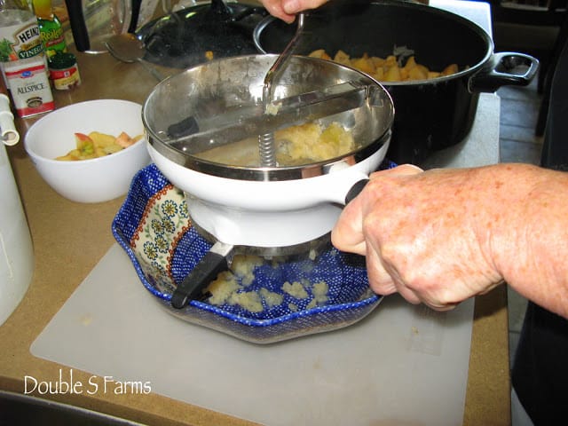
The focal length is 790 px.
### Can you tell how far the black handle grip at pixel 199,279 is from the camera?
Close to 0.718m.

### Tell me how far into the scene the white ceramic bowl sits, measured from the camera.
0.916m from the camera.

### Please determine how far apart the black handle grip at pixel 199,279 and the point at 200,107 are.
Best guess: 0.207m.

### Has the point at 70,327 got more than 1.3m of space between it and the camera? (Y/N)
N

